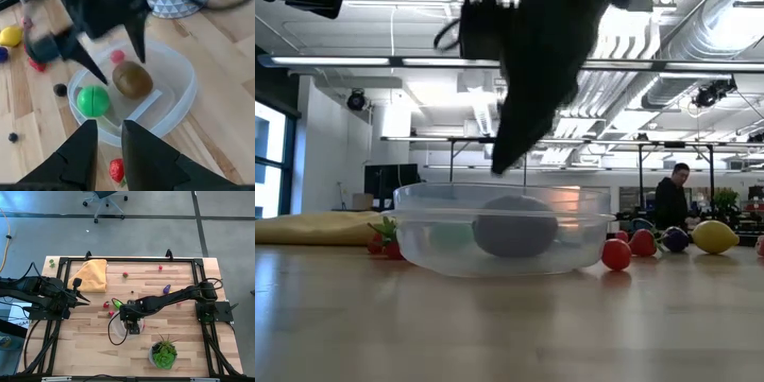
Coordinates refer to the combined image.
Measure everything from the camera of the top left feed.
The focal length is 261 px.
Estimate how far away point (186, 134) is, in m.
0.35
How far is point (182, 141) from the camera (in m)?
0.35
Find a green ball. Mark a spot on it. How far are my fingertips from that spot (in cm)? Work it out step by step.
Where the fingertips would meet: at (114, 134), depth ≈ 11.0 cm
Green ball: at (92, 100), depth ≈ 37.7 cm
Forward = object depth - fingertip depth = 37.7 - 11.0 = 26.7 cm
Right of the fingertips ≈ -0.7 cm
Down from the fingertips ≈ -0.1 cm
Total distance = √(forward² + right² + down²) = √(26.7² + (-0.7)² + (-0.1)²) = 26.7 cm
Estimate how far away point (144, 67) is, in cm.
44.3
